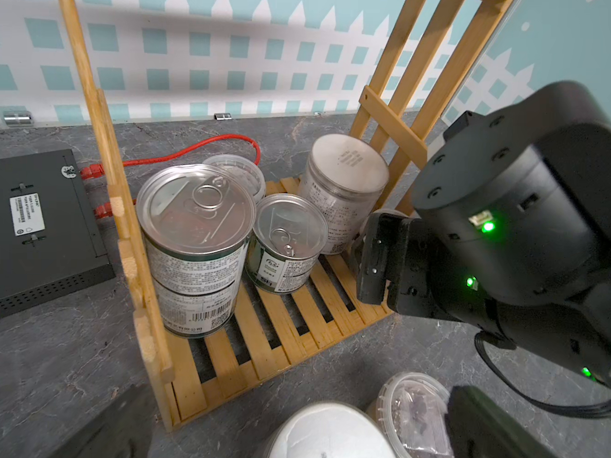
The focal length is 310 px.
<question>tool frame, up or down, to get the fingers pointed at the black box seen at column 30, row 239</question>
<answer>In the end effector's frame, the vertical direction toward the black box seen at column 30, row 239 is down.</answer>
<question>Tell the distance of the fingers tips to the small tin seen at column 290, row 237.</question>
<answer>Distance from the claw tips to the small tin seen at column 290, row 237 is estimated at 0.195 m.</answer>
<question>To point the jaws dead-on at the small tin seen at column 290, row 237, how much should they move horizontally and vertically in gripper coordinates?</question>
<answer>The in-plane displacement from the gripper axis to the small tin seen at column 290, row 237 amounts to 0.005 m to the left and 0.045 m down.</answer>
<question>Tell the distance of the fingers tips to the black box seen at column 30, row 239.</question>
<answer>Distance from the claw tips to the black box is estimated at 0.301 m.</answer>
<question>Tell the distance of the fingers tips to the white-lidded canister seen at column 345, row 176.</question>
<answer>Distance from the claw tips to the white-lidded canister seen at column 345, row 176 is estimated at 0.227 m.</answer>
